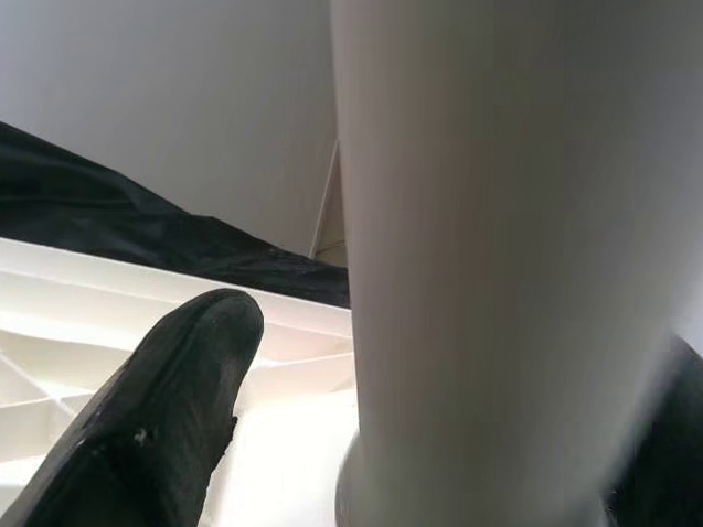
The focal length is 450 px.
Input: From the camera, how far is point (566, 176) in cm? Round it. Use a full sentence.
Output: Point (566, 176) lies at roughly 6cm from the camera.
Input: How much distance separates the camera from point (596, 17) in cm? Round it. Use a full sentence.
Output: The distance from the camera to point (596, 17) is 8cm.
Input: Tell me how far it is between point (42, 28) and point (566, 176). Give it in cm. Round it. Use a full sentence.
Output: In the real scene, point (42, 28) and point (566, 176) are separated by 94cm, point to point.
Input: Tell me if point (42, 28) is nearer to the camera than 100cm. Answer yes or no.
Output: yes
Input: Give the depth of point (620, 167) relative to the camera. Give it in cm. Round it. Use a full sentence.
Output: Point (620, 167) is at a depth of 7cm.
